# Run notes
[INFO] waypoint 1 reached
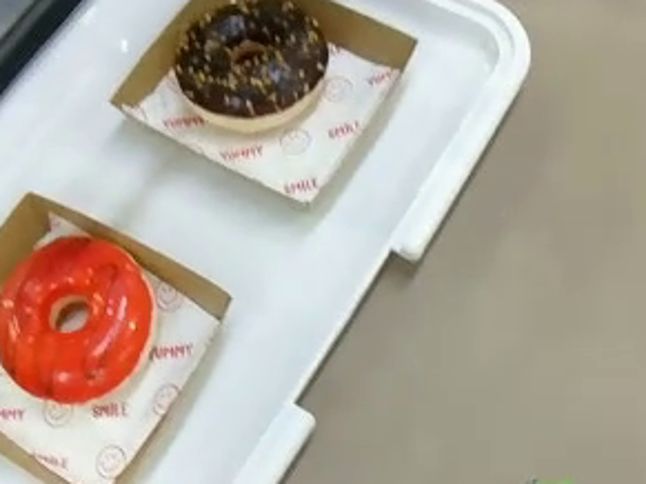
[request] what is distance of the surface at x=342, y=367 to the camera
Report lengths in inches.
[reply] 16.8in
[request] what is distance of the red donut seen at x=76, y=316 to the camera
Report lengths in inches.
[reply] 16.4in
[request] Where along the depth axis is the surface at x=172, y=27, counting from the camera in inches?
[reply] 19.1in
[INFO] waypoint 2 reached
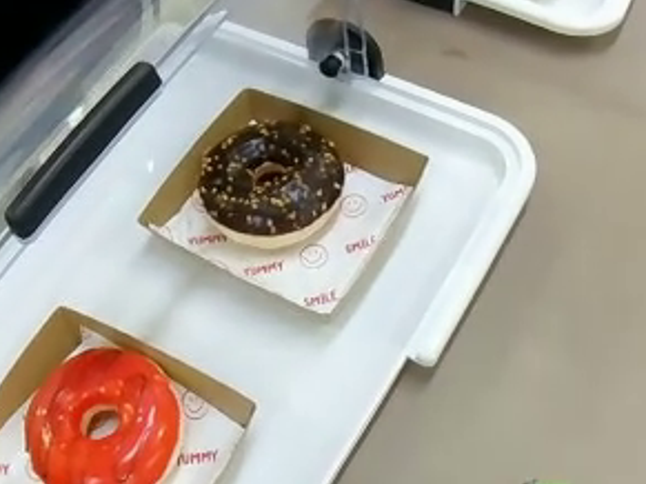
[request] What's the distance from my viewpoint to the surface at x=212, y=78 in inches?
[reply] 22.9in
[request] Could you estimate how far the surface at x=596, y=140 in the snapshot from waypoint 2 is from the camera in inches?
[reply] 21.3in
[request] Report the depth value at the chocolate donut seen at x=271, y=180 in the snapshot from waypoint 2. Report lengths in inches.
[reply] 19.5in
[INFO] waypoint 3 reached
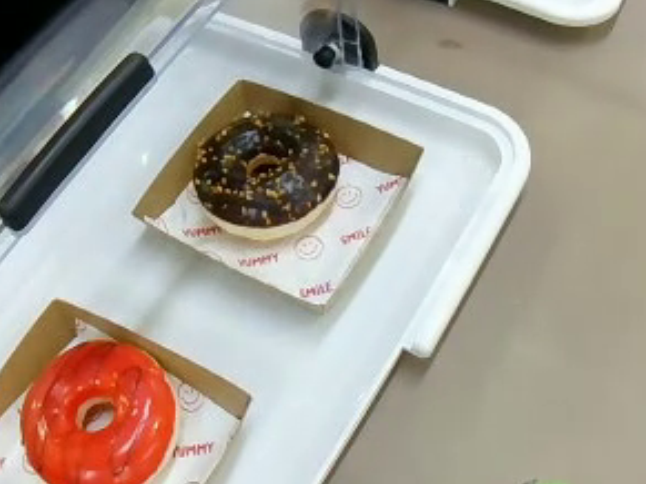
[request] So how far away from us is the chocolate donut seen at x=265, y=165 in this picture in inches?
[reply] 19.8in
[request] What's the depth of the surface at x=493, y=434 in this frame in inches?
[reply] 17.2in
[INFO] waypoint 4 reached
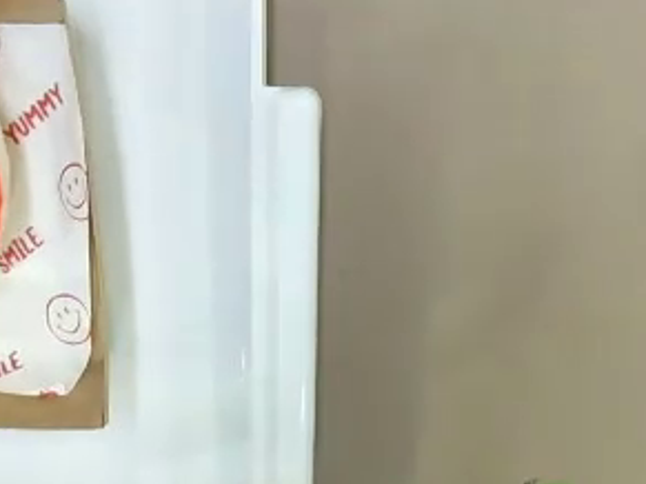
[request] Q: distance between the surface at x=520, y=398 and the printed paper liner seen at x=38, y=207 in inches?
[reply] 6.6in
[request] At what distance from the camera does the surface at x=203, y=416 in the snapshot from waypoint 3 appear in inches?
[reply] 17.6in
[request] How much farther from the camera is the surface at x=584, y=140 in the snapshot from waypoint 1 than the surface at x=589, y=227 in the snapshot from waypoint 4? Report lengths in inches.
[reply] 9.2in
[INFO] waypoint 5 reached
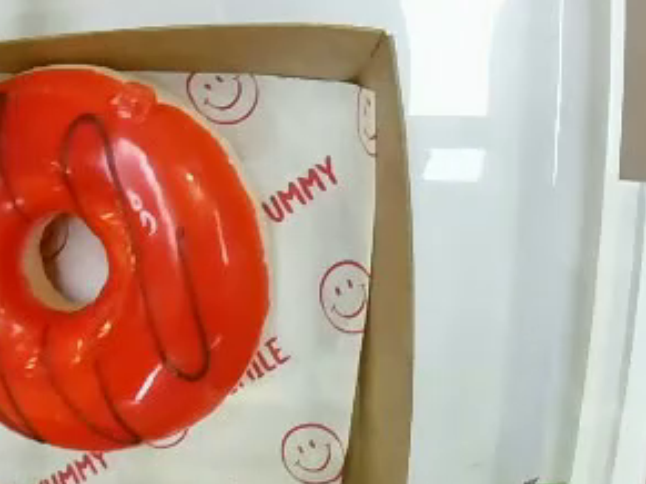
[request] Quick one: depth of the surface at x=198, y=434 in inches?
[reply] 8.0in
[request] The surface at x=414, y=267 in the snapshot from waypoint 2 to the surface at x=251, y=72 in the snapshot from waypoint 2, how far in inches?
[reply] 7.6in
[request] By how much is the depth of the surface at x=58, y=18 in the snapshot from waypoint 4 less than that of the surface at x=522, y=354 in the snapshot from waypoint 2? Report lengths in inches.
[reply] 9.5in
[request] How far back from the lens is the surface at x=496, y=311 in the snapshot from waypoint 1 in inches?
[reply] 17.1in
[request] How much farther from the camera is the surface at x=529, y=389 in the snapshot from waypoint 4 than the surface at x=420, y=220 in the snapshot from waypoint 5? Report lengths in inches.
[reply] 2.5in
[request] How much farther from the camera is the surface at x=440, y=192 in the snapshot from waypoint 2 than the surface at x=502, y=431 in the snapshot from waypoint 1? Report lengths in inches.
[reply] 4.2in
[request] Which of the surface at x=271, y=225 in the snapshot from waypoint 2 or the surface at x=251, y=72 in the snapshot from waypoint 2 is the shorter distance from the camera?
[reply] the surface at x=271, y=225 in the snapshot from waypoint 2
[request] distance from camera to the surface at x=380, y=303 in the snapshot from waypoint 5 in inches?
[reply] 7.5in
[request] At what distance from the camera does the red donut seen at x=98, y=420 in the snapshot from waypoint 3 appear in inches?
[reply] 17.4in
